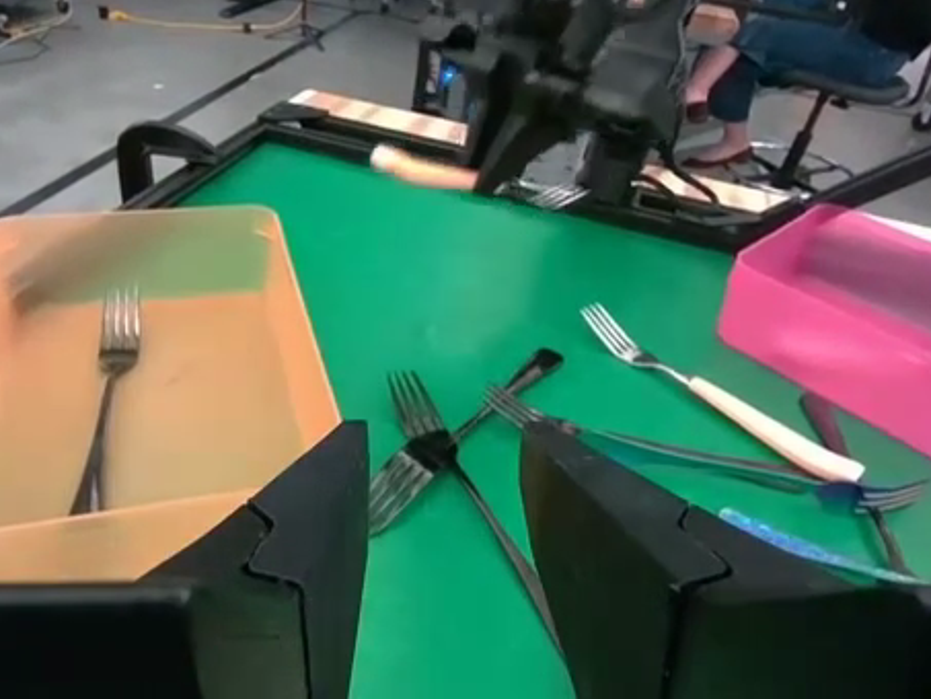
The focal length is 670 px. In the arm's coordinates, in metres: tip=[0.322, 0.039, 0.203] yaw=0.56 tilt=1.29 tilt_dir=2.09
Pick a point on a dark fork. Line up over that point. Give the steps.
Dark fork: pixel (428, 453)
Spot straight below the gripper: below the image
Offset right in the image ~ 0.037 m
Offset up in the image ~ 0.188 m
Image right, in the arm's axes = (cos(yaw), sin(yaw)) = (cos(0.56), sin(0.56)) = (0.847, 0.531)
Image up, in the arm's axes = (-sin(yaw), cos(yaw)) = (-0.531, 0.847)
Move = offset right * image right + offset up * image up = 0.037 * (0.847, 0.531) + 0.188 * (-0.531, 0.847) = (-0.068, 0.179) m
New position = tip + move = (0.322, 0.039) + (-0.068, 0.179) = (0.254, 0.218) m
Length of the move = sqrt((-0.068)**2 + 0.179**2) = 0.191 m
Lined up before the move (within 0.02 m)? 0.191 >= 0.02, so no
